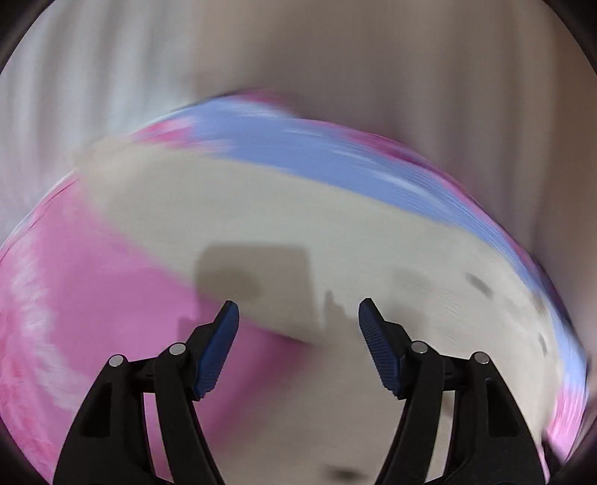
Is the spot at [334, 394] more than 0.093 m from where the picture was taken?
Yep.
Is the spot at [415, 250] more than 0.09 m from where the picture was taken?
Yep.
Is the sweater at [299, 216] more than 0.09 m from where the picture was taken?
Yep.
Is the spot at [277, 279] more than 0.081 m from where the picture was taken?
Yep.
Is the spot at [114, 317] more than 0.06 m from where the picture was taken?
Yep.
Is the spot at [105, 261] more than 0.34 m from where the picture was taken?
Nope.
